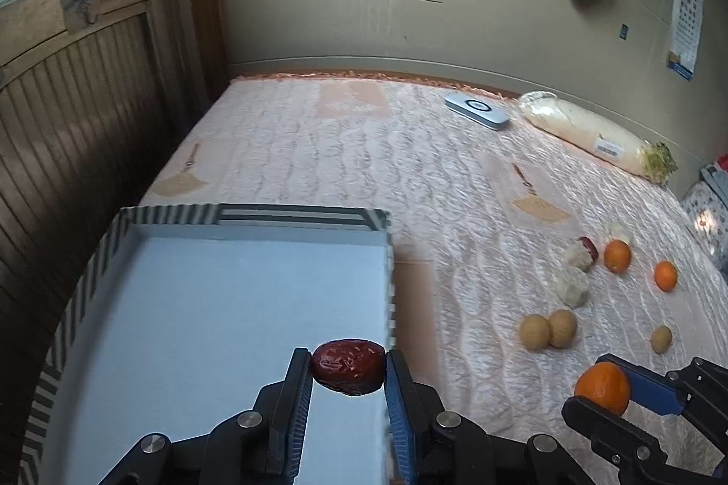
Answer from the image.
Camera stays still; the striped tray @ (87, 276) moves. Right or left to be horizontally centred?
right

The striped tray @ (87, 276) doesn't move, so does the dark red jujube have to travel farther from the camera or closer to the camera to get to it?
farther

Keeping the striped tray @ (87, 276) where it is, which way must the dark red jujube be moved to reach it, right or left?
left

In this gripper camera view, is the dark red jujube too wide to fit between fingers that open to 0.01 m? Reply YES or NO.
YES

